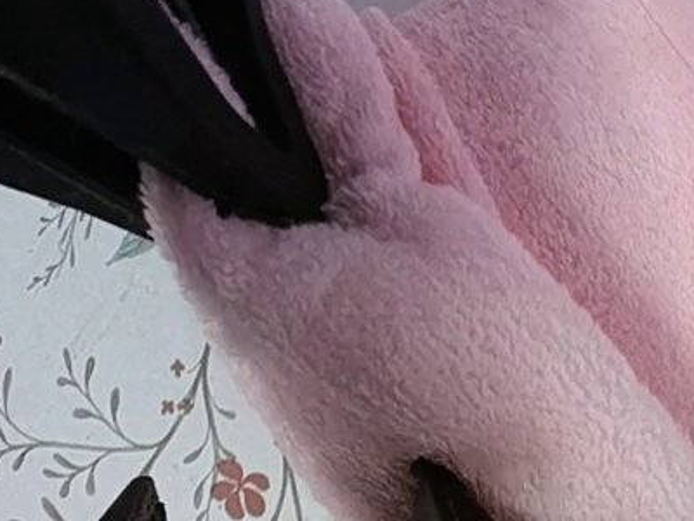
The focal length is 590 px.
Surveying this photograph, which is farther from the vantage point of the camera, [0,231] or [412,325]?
[0,231]

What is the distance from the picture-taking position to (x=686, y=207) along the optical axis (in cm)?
12.0

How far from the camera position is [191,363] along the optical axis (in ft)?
0.46

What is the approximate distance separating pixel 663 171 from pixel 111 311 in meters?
0.14

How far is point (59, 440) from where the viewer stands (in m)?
0.14

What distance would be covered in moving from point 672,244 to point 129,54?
11.5 centimetres

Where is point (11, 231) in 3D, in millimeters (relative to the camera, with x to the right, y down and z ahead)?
(-98, -7, 153)

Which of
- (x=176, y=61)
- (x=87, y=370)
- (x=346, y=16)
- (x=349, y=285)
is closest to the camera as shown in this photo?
(x=176, y=61)

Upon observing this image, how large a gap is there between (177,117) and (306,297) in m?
0.03

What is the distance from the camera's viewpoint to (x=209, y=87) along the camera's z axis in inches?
3.07

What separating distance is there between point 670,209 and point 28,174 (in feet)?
0.42

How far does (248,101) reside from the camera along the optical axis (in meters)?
0.10

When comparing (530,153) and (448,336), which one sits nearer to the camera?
(448,336)

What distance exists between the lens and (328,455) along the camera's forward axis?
93 millimetres

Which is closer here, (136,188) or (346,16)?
(136,188)

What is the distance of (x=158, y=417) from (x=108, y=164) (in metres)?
0.08

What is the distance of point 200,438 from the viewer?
139 mm

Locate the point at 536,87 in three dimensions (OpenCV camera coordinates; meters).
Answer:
(0.045, -0.039, 0.128)

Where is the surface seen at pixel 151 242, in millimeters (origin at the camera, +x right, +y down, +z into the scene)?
(-50, -4, 147)

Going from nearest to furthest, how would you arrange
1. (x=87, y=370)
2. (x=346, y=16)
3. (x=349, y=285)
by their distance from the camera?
(x=349, y=285) < (x=346, y=16) < (x=87, y=370)

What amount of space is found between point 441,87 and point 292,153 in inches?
1.87

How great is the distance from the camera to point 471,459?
0.284ft

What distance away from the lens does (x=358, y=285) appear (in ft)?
0.30
